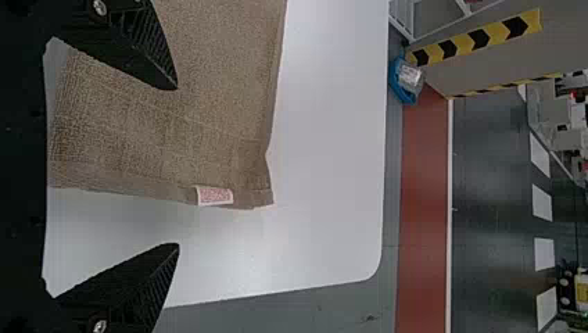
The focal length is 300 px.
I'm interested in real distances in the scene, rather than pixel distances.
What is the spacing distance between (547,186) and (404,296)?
236.02 inches

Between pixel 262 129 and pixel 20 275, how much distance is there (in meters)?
0.225

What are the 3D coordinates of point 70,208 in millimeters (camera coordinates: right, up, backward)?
(-150, -29, -196)

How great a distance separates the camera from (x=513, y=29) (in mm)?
1766

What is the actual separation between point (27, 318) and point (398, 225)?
215.9 cm

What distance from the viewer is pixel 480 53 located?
6.573ft

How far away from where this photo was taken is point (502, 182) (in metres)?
3.941

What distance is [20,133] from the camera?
0.093 meters

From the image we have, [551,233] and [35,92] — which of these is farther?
[551,233]

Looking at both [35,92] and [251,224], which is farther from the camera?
[251,224]

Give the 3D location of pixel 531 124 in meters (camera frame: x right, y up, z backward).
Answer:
(4.263, 0.750, -5.448)

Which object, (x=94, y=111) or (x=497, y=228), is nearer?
(x=94, y=111)

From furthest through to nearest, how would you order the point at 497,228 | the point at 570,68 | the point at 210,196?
the point at 497,228, the point at 570,68, the point at 210,196

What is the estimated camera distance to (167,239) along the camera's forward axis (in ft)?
0.778

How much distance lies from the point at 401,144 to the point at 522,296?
3674 millimetres

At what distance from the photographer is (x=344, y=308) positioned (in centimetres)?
163.2

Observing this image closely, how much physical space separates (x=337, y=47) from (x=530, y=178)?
615.4 centimetres

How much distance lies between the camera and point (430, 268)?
237.6cm

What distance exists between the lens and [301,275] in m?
0.331

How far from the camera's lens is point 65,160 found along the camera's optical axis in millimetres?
189

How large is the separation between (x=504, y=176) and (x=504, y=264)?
3.713ft

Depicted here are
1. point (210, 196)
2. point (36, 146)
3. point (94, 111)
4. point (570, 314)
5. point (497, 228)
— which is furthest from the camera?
point (570, 314)

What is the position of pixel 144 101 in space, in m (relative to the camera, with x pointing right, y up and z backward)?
(-0.117, 0.048, -0.228)
